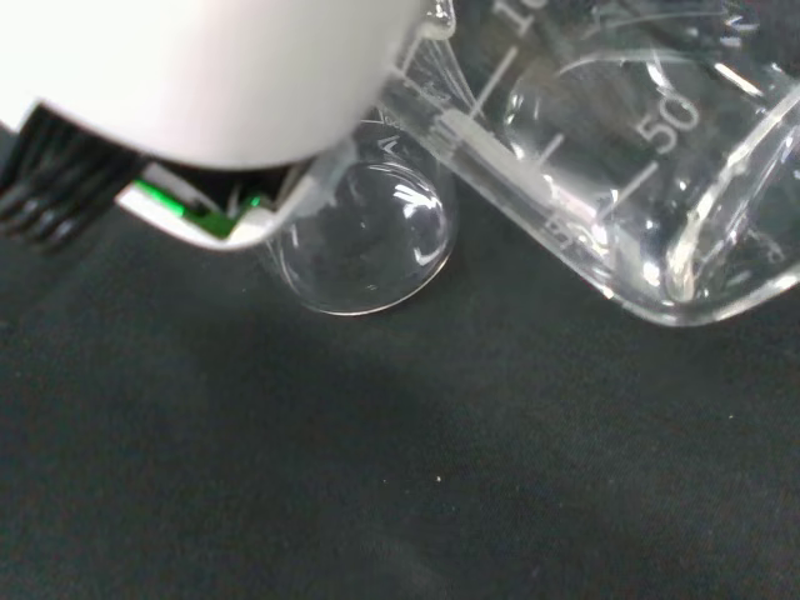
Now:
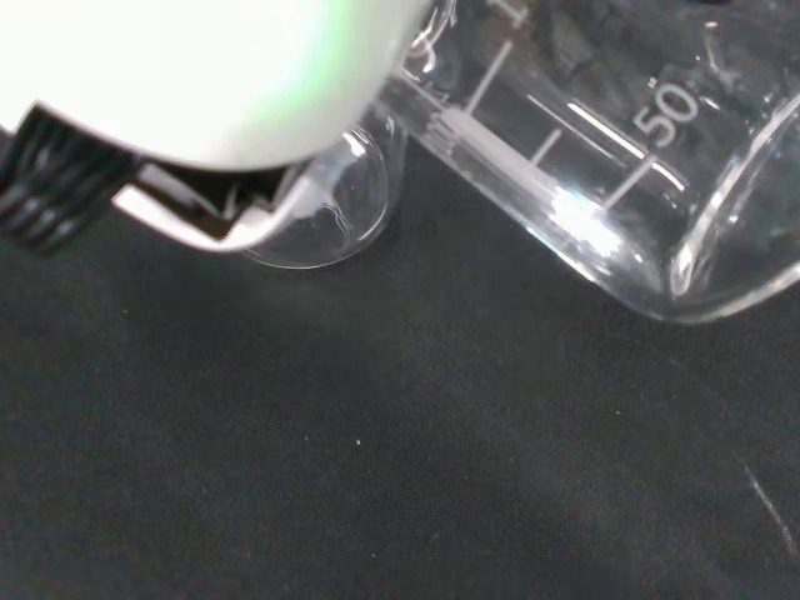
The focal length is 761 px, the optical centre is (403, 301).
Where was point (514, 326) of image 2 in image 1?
[596, 339]
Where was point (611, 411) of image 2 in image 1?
[722, 417]
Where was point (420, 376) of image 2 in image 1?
[499, 403]
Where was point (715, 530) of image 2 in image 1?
out of view
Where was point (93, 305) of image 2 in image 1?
[176, 374]
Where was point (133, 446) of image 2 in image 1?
[215, 505]
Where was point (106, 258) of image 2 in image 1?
[188, 329]
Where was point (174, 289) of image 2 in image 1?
[249, 349]
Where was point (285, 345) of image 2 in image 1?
[357, 388]
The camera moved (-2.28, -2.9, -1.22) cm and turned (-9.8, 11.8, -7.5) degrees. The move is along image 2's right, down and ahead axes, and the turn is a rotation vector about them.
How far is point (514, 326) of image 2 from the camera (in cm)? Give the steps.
Same point in image 1: (596, 339)
Lens distortion: small
With the camera's turn undone = (596, 339) rotated by (9.8, -11.8, 7.5) degrees = (438, 223)
Parallax in y = 223 − 326 = -103 px
Pixels from centre = 223 − 301 = -78 px
Depth = (focal length × move down − pixels from centre × move ahead) / parallax = (761 × (-2.9) − (-78) × (-1.22)) / (-103) = (-2206.9 − 95.16) / (-103) = -2302.06 / (-103) = 22.4 cm
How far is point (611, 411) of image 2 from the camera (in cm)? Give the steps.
Same point in image 1: (722, 417)
Lens distortion: small
With the camera's turn undone = (722, 417) rotated by (9.8, -11.8, 7.5) degrees = (539, 311)
Parallax in y = 311 − 411 = -100 px
Pixels from centre = 311 − 301 = 10 px
Depth = (focal length × move down − pixels from centre × move ahead) / parallax = (761 × (-2.9) − 10 × (-1.22)) / (-100) = (-2206.9 − (-12.2)) / (-100) = -2194.7 / (-100) = 21.9 cm
